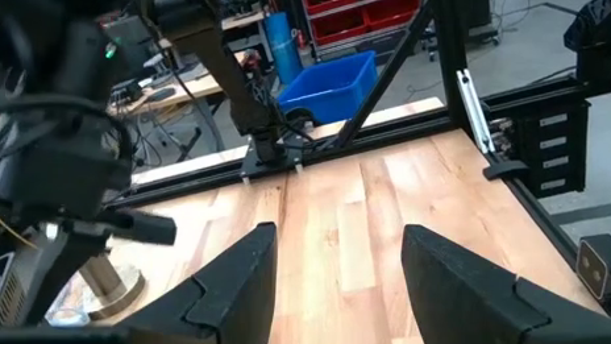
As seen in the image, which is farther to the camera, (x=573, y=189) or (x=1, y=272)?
(x=573, y=189)

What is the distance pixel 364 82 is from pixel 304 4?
2.397 meters

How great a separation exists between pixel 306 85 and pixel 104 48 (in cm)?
204.5

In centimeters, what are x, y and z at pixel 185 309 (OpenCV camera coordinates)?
(-1.8, 2.1, 6.4)

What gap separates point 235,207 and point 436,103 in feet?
1.533

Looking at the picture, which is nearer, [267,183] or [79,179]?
[79,179]

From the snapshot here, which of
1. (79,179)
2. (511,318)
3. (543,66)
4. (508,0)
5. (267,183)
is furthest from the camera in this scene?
(508,0)

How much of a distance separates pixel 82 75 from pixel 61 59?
0.050 ft

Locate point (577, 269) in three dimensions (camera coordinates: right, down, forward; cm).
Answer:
(26.9, 9.6, 41.9)

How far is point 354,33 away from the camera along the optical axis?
13.810ft

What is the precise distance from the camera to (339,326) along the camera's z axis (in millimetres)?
456

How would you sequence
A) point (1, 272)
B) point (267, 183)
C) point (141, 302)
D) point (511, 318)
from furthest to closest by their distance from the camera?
point (267, 183) → point (141, 302) → point (1, 272) → point (511, 318)

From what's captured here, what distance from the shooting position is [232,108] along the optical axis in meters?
0.742

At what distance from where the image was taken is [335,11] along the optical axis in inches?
162.78

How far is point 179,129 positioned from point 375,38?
202.7cm

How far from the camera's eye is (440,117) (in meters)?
0.801

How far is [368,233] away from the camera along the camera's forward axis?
58.5 cm

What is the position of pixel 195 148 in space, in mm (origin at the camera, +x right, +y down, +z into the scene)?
(-865, -185, 3350)

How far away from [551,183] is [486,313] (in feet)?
2.852

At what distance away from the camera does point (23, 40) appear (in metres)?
0.250

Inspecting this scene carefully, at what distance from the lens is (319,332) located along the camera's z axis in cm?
45.6

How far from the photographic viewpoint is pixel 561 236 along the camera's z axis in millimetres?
479
